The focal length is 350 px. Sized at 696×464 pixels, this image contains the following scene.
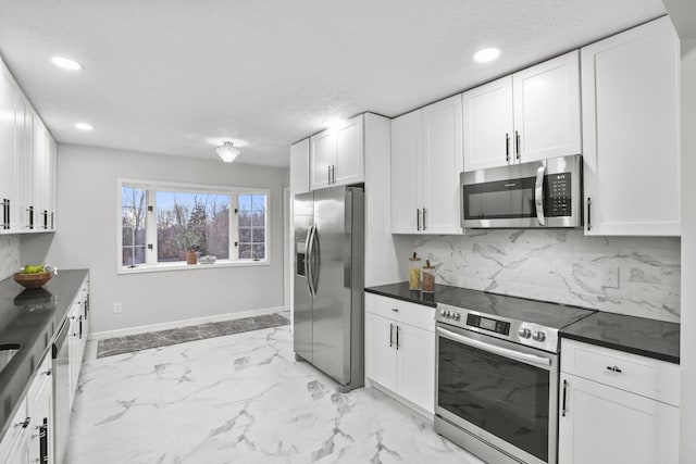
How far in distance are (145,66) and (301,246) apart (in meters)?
1.96

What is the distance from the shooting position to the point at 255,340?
4.37m

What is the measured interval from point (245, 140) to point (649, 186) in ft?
12.1

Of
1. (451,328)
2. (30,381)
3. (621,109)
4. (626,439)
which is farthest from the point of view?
(451,328)

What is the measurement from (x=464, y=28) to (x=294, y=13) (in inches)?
34.8

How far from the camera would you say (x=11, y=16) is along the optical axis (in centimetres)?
174

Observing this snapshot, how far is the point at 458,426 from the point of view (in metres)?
2.27

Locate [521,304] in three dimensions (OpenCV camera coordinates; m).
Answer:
(1.16, 0.49, 2.36)

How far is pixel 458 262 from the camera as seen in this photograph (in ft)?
9.96

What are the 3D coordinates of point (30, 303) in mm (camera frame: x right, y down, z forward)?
(-2022, 458, 2264)

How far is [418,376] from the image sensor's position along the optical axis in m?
2.58

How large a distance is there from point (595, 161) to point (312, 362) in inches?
110

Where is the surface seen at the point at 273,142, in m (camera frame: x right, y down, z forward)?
(-0.88, -1.06, 4.21)

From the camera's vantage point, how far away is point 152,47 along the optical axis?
6.70ft

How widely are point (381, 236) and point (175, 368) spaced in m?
2.42

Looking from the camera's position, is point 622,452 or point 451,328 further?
point 451,328

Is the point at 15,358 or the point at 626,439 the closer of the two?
the point at 15,358

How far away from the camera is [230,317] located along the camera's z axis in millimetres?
5328

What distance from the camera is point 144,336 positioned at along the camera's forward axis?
14.8 feet

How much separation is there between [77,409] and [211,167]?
3405mm

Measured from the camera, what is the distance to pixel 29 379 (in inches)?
48.1

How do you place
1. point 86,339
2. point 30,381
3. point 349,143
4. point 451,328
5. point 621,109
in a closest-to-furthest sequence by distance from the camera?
point 30,381, point 621,109, point 451,328, point 349,143, point 86,339
